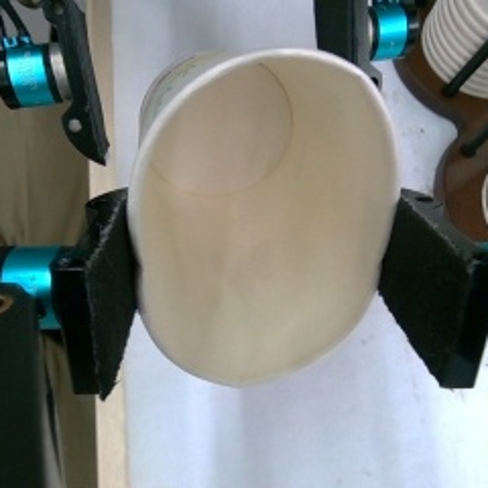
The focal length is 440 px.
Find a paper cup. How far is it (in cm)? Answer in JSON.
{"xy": [261, 214], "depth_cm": 14.4}
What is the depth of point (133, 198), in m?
0.085
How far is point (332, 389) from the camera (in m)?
0.217
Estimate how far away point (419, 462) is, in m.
0.208
